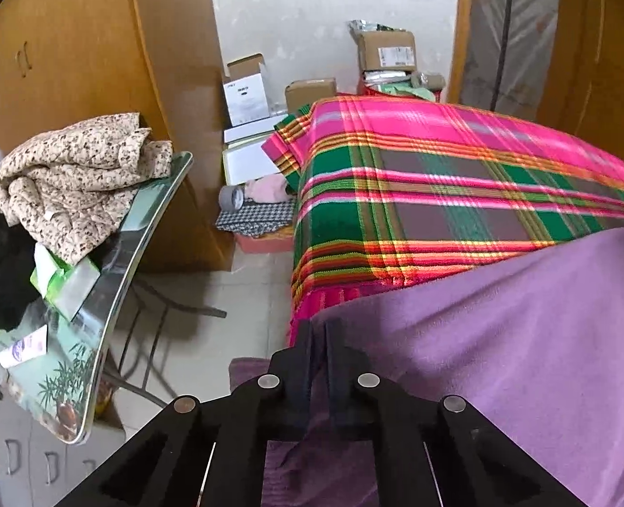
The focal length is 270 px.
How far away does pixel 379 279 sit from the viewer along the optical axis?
0.150 metres

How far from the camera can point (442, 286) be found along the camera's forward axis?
0.132 metres

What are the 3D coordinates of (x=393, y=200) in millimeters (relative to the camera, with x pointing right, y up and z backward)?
(59, 39, -192)

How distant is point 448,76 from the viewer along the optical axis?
2.932 feet

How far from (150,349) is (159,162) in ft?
2.336

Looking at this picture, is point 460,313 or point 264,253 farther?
point 264,253

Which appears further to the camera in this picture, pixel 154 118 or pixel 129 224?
pixel 154 118

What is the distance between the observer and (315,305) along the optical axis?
0.146m

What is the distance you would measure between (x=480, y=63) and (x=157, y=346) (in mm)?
2035

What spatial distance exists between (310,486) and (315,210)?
16.6 centimetres

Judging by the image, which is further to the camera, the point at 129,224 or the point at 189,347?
the point at 189,347

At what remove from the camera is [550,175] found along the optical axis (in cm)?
22.1

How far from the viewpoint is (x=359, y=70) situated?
0.908 metres

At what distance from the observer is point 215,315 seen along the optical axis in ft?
3.042

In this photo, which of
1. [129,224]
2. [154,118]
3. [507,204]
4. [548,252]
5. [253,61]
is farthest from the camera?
[253,61]

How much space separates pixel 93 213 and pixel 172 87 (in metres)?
0.423

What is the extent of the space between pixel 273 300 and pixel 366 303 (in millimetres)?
857

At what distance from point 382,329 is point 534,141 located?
15.07 inches

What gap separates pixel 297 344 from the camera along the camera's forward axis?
0.318 ft

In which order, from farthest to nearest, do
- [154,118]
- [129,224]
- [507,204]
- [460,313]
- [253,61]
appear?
[253,61]
[154,118]
[129,224]
[507,204]
[460,313]

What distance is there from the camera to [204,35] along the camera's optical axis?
67.0 centimetres

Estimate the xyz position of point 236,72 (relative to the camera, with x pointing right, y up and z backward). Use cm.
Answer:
(-30.6, 72.0, -88.7)

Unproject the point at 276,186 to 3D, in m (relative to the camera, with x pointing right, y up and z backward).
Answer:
(-0.126, 0.236, -0.935)
